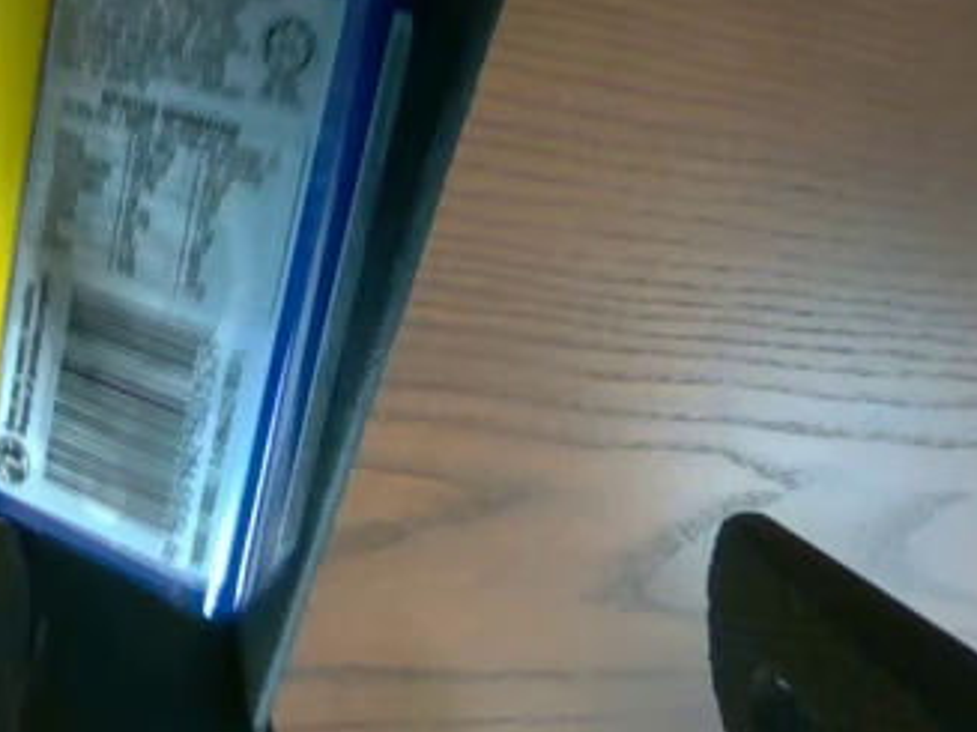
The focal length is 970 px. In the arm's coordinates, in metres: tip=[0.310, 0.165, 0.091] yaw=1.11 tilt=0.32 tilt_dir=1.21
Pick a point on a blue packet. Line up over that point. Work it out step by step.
Blue packet: pixel (216, 312)
Spot straight below the gripper: (298, 468)
Error right in the picture ≈ -0.009 m
Error up in the picture ≈ 0.020 m
Picture right, in the arm's axes = (cos(yaw), sin(yaw)) = (cos(1.11), sin(1.11)) = (0.445, 0.896)
Picture up, in the arm's axes = (-sin(yaw), cos(yaw)) = (-0.896, 0.445)
Move = error right × picture right + error up × picture up = -0.009 × (0.445, 0.896) + 0.020 × (-0.896, 0.445) = (-0.022, 0.001) m
Goal = tip + move = (0.310, 0.165) + (-0.022, 0.001) = (0.288, 0.166) m
Distance to move = √((-0.022)² + 0.001²) = 0.022 m
Already lined up (within 0.02 m)? 0.022 ≥ 0.02, so no
